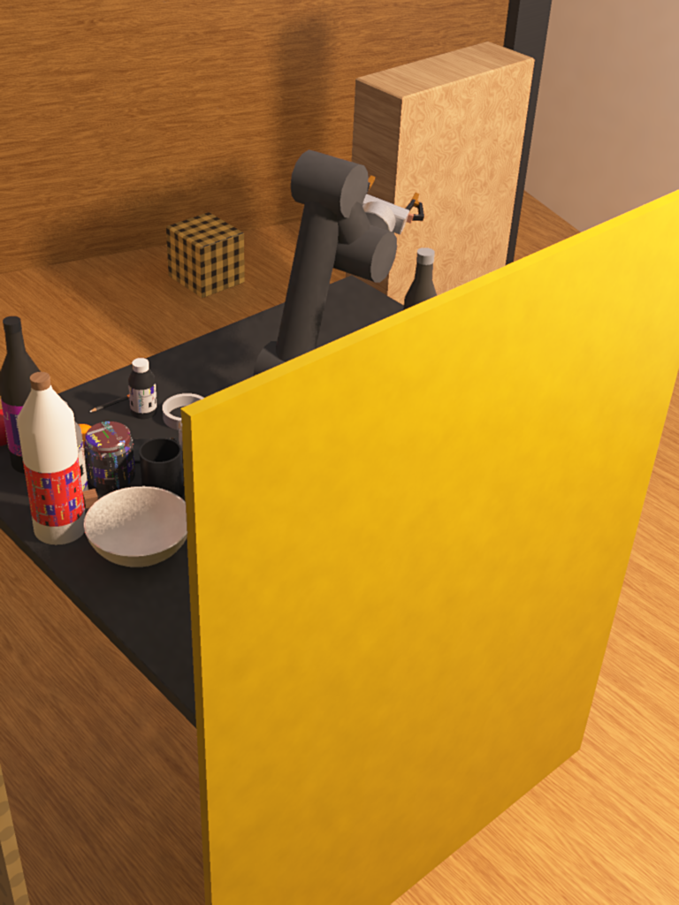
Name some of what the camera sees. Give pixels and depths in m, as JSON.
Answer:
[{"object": "bottle", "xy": [142, 390], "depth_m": 2.246}, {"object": "cube", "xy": [89, 498], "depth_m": 2.058}]

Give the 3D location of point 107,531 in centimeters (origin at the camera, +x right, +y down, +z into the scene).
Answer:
(-39.4, 13.4, 199.9)

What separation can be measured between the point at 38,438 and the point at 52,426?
3.0cm

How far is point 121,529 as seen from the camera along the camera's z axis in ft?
6.614

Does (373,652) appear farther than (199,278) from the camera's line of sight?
No

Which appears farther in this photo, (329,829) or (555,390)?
(329,829)

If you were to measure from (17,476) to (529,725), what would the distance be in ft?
3.933

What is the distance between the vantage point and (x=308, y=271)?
2.130 metres

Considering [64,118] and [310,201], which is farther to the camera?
[64,118]

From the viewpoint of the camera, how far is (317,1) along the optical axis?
4479 millimetres

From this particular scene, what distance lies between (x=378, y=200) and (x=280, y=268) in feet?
8.023

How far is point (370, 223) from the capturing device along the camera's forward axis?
217.3 centimetres

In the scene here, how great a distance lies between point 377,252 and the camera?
212.2 cm

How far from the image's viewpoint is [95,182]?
4503mm

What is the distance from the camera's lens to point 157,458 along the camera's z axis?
2.105m

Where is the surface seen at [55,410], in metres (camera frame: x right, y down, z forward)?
(-0.447, -0.066, 1.854)

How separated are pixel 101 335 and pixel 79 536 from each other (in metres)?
2.324

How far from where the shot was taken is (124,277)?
14.961 feet
